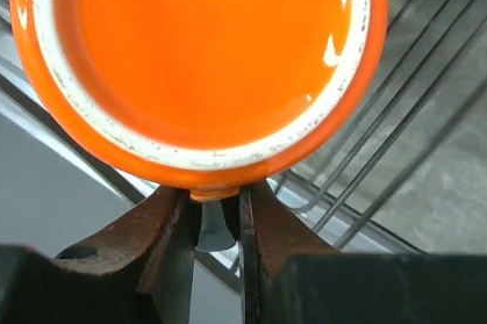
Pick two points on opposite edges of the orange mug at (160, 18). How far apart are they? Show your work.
Actual size ≈ 8.0 cm
Endpoints: (12, 18), (386, 18)
Apparent size = 386 − 12 = 374 px
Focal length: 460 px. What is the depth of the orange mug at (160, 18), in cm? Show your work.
Distance = focal length × actual size / apparent size = 460 × 8.0 / 374 = 9.8 cm
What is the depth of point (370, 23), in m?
0.100
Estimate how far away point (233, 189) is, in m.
0.111
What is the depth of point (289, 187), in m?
0.312
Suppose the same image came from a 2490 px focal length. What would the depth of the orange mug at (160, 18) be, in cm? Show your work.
Distance = focal length × actual size / apparent size = 2490 × 8.0 / 374 = 53.3 cm
